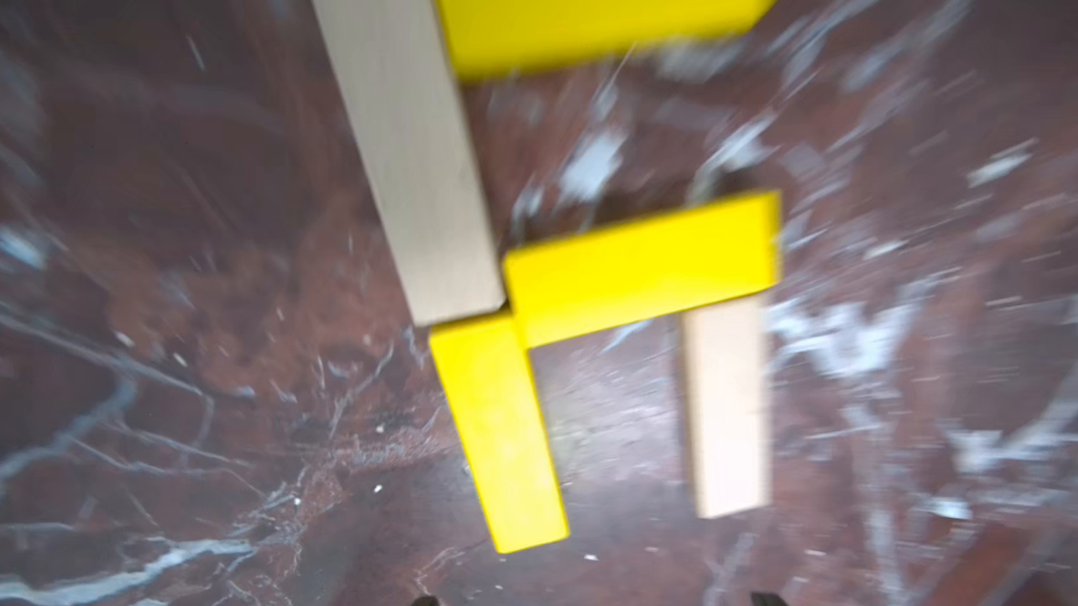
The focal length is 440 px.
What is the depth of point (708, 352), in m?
0.165
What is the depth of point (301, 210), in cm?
14.0
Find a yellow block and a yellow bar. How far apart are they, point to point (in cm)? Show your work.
Yellow block: at (479, 356), depth ≈ 15.1 cm
Yellow bar: at (514, 22), depth ≈ 12.0 cm
Gap across the image ≈ 8.6 cm
Depth gap = 15.1 - 12.0 = 3.1 cm
Distance = √(gap across the image² + depth gap²) = √(8.6² + 3.1²) = 9.1 cm
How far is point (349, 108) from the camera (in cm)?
12.1
